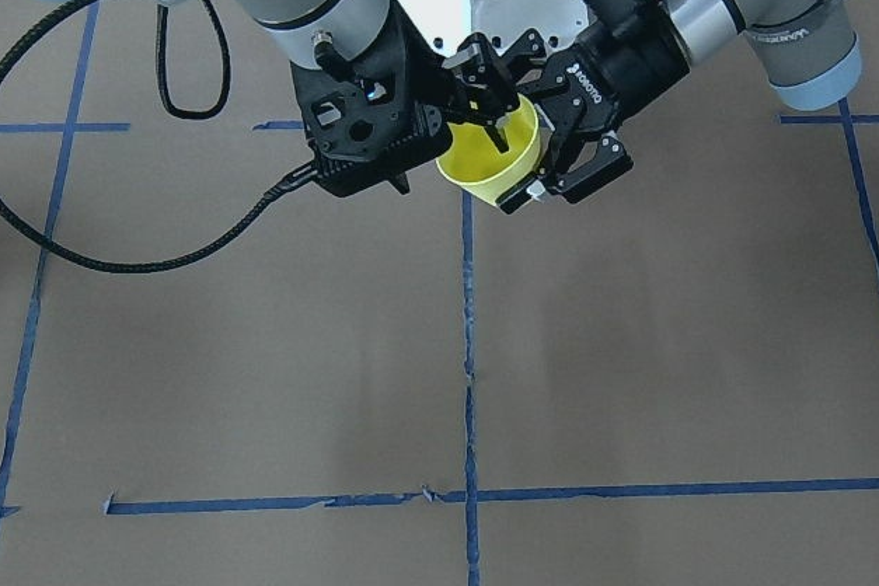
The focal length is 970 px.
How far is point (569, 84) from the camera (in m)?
0.75
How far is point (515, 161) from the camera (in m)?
0.74
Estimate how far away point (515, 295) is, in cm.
91.8
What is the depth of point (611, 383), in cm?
88.5
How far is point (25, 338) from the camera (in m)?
0.88
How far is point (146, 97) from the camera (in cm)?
99.6
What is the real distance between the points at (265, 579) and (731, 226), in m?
0.55
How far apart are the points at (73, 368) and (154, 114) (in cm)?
28.3
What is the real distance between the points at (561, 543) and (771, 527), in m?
0.18
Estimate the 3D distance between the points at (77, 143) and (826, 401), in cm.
77.1
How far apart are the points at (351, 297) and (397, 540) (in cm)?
23.9
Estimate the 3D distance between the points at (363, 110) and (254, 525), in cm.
39.4
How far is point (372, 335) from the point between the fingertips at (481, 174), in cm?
20.0
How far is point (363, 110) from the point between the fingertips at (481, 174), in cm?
20.8
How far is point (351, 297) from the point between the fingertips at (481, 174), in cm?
20.8
